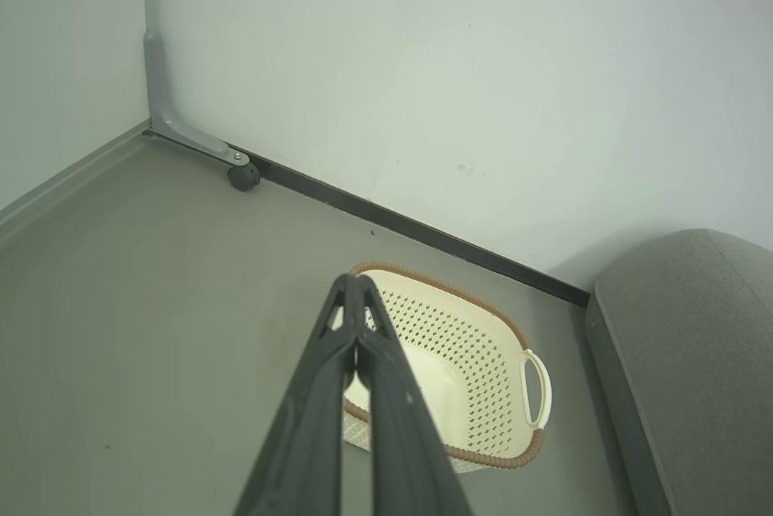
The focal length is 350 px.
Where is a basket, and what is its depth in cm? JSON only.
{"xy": [469, 353], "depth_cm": 57.2}
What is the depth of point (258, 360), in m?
0.508
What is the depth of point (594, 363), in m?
0.717
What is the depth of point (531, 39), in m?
0.501
